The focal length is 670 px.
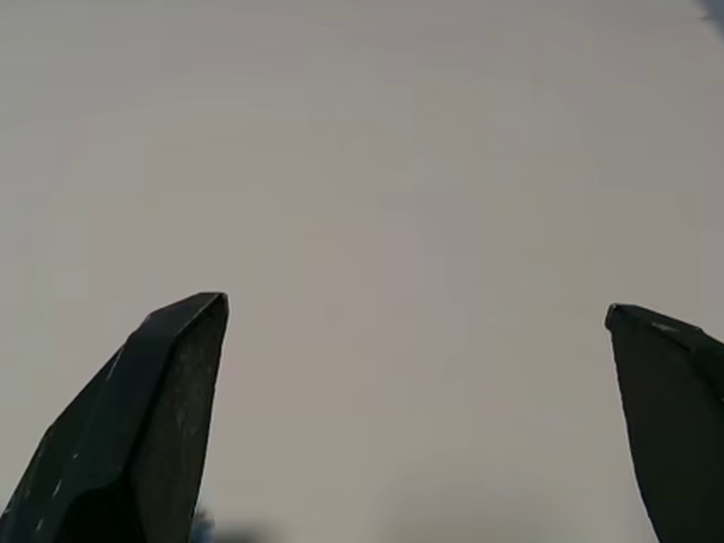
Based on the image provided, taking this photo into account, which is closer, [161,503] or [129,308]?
[161,503]

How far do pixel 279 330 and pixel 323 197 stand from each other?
8.2cm

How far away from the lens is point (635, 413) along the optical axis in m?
0.112

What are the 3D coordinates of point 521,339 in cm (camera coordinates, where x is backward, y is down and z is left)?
(-25.7, 2.6, -6.2)

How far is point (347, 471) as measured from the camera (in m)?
0.228

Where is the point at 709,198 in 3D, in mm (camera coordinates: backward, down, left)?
(-296, -33, -156)

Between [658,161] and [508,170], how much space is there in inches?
2.83

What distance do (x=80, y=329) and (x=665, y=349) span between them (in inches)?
9.64

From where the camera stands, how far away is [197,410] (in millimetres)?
100

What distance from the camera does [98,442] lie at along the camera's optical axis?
74mm

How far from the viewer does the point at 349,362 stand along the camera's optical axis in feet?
0.867

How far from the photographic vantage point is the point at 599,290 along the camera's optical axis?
0.269 m

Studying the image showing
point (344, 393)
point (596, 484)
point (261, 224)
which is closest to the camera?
point (596, 484)

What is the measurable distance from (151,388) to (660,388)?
0.076 meters

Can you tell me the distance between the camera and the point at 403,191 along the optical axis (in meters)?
0.327

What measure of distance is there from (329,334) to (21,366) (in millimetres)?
126

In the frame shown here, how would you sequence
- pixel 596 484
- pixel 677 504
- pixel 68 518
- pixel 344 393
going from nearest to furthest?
pixel 68 518, pixel 677 504, pixel 596 484, pixel 344 393

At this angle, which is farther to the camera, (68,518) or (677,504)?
(677,504)

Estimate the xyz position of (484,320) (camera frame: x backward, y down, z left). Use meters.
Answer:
(-0.268, 0.020, -0.049)

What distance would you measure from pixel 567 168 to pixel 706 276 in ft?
0.296

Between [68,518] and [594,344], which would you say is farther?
[594,344]

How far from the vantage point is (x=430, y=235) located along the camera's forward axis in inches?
11.98

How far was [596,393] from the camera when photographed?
0.760ft
